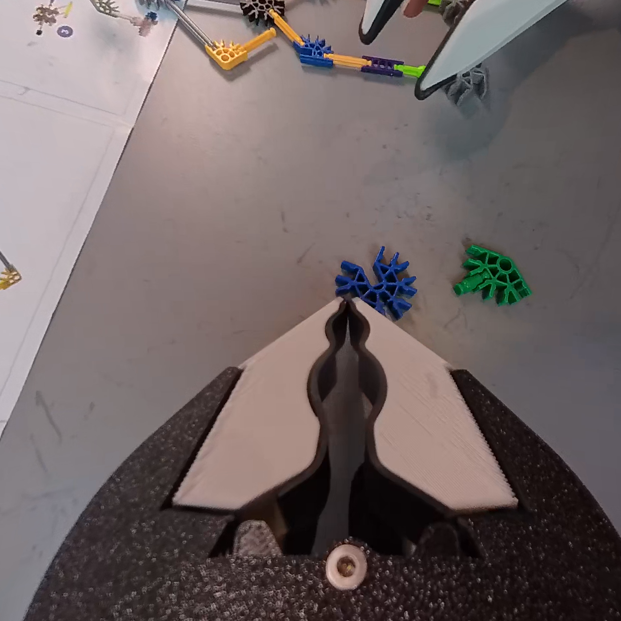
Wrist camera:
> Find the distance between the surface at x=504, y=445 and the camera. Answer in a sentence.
The camera sees the surface at x=504, y=445 at a depth of 69 millimeters.
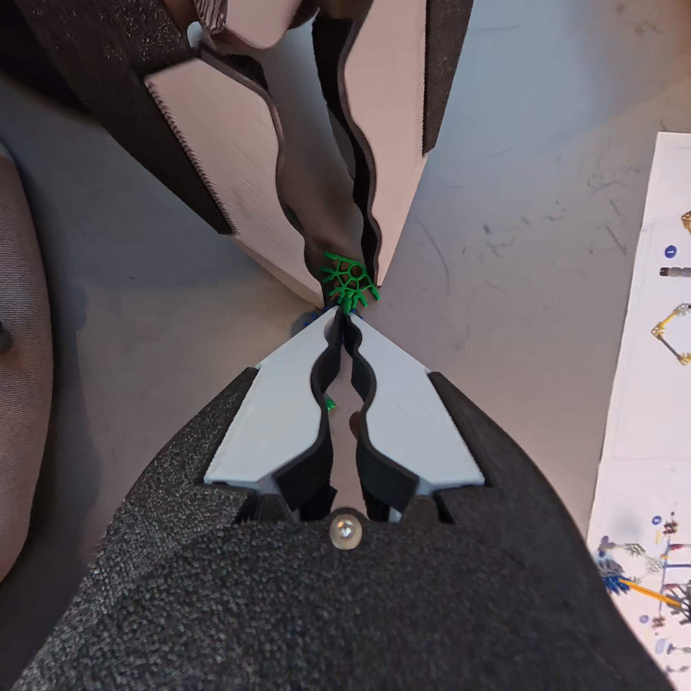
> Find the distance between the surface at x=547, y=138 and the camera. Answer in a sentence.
The camera sees the surface at x=547, y=138 at a depth of 150 millimeters.
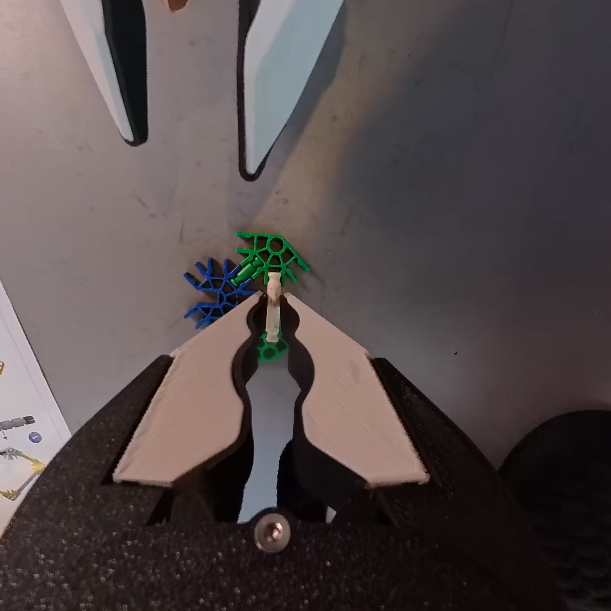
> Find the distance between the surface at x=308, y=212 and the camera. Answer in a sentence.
The camera sees the surface at x=308, y=212 at a depth of 155 millimeters.
